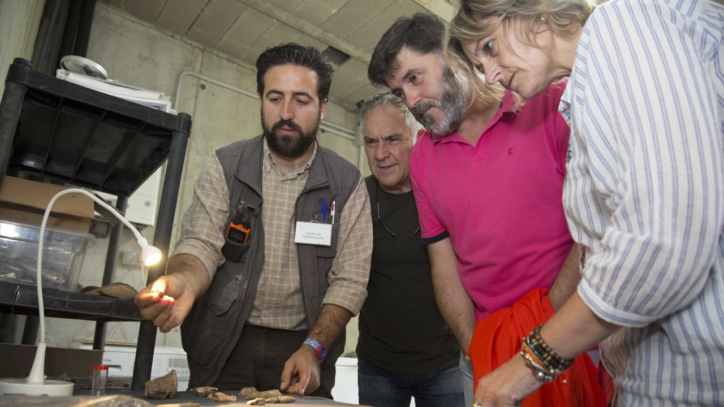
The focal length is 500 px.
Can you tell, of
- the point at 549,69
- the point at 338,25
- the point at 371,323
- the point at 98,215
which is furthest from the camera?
the point at 338,25

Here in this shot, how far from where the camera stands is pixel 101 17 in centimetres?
396

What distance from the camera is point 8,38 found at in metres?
1.94

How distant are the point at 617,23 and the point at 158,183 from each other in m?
3.61

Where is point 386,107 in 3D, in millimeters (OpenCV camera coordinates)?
(111, -441, 2309)

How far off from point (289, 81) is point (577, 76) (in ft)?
4.44

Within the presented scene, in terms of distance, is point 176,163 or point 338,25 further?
point 338,25

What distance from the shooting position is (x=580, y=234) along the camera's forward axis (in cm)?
94

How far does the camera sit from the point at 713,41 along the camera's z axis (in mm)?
713

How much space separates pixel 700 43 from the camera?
28.1 inches

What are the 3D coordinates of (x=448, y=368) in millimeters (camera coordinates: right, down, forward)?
(359, 685, 2076)

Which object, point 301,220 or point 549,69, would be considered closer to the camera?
point 549,69

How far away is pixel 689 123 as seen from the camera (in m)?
0.65

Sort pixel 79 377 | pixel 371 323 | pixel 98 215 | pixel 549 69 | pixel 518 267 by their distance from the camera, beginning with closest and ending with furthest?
1. pixel 549 69
2. pixel 518 267
3. pixel 79 377
4. pixel 371 323
5. pixel 98 215

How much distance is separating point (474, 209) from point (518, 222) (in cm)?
13

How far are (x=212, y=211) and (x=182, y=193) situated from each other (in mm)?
2711

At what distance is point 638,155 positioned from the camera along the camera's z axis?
668 mm

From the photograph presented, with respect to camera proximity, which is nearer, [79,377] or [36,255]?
[36,255]

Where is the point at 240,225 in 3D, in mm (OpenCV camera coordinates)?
(-419, 75, 1722)

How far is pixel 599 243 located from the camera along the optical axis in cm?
88

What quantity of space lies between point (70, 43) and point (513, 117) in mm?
2906

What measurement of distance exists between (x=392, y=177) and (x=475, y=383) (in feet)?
3.62

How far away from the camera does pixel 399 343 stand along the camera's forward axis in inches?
81.9
